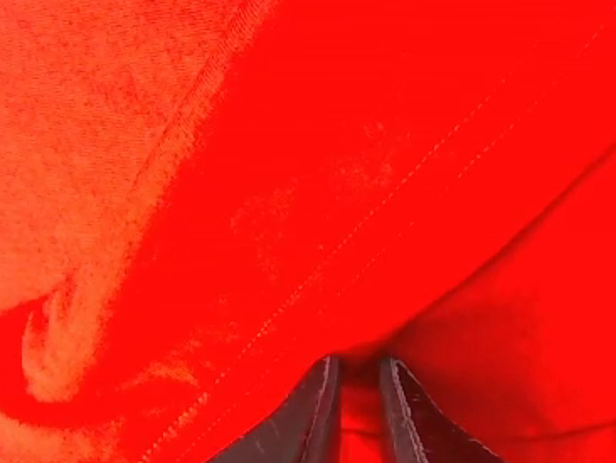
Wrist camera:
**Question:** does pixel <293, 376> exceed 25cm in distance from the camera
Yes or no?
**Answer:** no

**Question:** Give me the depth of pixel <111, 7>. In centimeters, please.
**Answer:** around 14.6cm

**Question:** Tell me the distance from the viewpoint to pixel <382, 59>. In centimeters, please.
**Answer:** around 13.0cm

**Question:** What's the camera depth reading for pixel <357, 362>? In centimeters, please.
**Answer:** around 14.0cm

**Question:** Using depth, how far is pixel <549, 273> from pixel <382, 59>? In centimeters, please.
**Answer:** around 5.2cm

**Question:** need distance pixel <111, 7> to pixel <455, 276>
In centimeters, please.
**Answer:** around 9.1cm

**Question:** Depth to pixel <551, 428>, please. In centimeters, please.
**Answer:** around 12.9cm

